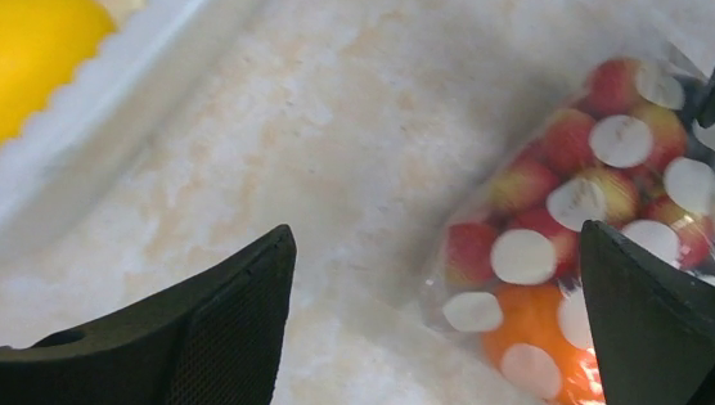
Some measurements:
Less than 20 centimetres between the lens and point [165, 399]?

Yes.

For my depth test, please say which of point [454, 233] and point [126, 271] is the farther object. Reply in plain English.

Between point [454, 233] and point [126, 271], the greater distance from the camera belongs to point [126, 271].

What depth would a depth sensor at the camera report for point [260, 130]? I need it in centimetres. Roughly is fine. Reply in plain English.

The distance from the camera to point [260, 130] comes out to 35 centimetres.

